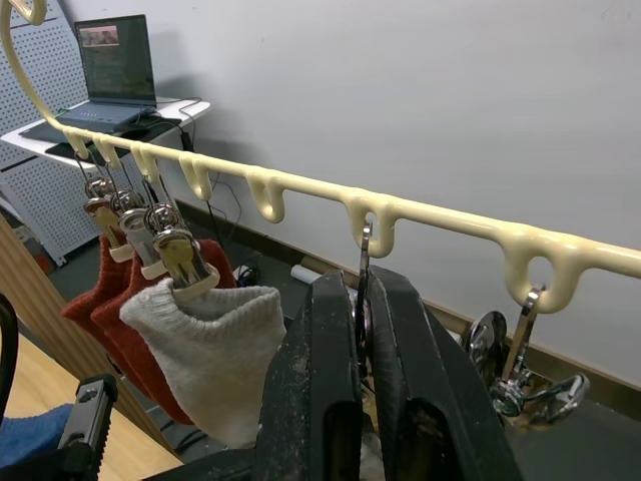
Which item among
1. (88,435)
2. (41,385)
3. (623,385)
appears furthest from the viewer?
(623,385)

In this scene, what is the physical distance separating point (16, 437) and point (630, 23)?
86.7cm

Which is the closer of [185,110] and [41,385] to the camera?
[41,385]

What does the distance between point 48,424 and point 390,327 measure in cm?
38.1

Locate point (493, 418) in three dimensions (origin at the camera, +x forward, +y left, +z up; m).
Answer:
(0.061, -0.027, -0.029)

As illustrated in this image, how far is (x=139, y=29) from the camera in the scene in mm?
1043

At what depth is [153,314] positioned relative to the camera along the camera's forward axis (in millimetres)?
187

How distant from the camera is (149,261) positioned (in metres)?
0.20

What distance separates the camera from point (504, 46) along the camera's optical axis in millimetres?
647

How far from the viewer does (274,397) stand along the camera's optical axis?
0.205ft

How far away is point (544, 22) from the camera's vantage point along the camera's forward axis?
598mm

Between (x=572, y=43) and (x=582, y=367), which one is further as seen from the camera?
(x=582, y=367)

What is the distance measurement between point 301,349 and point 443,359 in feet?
0.08

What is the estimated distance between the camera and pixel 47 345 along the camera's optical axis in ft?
1.59

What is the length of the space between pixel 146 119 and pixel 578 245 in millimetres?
1127

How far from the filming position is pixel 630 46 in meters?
0.56

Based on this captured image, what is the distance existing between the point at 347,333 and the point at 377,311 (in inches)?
0.55

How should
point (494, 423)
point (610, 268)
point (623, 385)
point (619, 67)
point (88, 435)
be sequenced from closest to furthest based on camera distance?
1. point (494, 423)
2. point (610, 268)
3. point (88, 435)
4. point (619, 67)
5. point (623, 385)

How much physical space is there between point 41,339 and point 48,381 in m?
0.13

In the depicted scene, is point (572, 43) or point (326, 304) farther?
point (572, 43)

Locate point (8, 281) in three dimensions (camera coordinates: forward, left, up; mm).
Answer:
(435, 355, -48)

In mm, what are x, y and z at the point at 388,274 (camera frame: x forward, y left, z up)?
(92, -16, -8)

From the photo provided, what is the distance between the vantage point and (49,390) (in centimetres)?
37.2
